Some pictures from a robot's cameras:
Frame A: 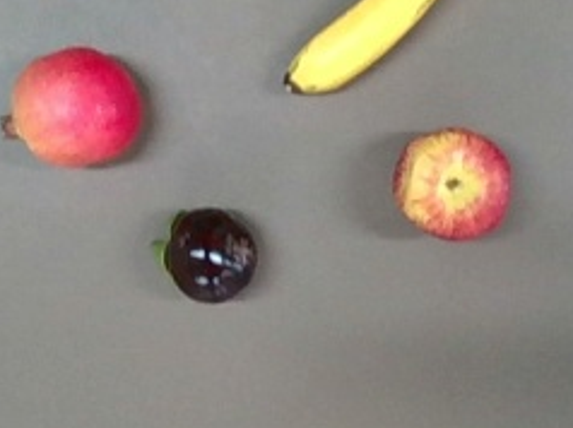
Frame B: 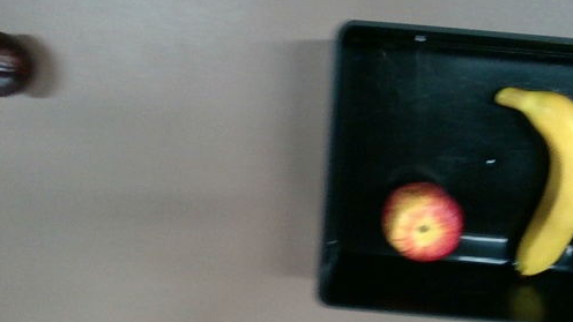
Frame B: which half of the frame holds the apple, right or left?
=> right
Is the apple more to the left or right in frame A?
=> right
